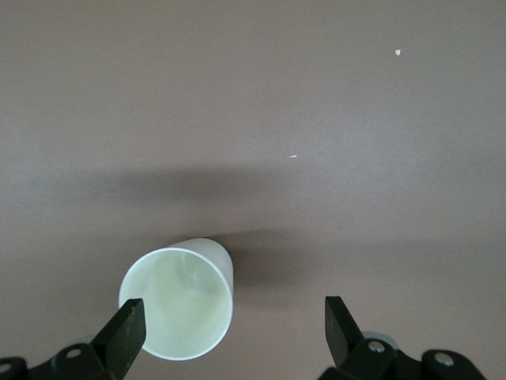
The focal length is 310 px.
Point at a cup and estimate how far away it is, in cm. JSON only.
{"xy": [183, 280], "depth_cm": 28.3}
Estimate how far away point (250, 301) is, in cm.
28.2
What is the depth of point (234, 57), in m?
0.270
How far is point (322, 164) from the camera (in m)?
0.271
